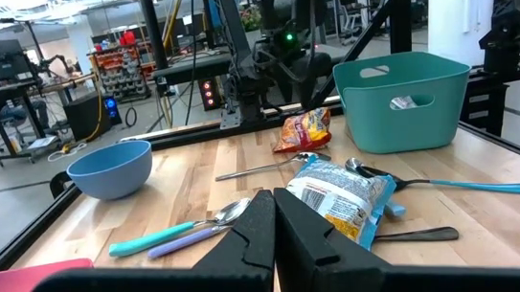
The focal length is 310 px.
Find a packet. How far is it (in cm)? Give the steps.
Location: (347, 196)
Edge pixels: (294, 178), (381, 214)
Apparent size = sqrt((381 - 294)^2 + (214 - 178)^2) = 94 px
Real size: about 10.1 cm
Distance from the camera = focal length * real size / apparent size = 310 * 10.1 / 94 = 33.3 cm
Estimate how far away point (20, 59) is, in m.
3.243
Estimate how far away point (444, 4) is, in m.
3.107
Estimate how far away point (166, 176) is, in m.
0.588
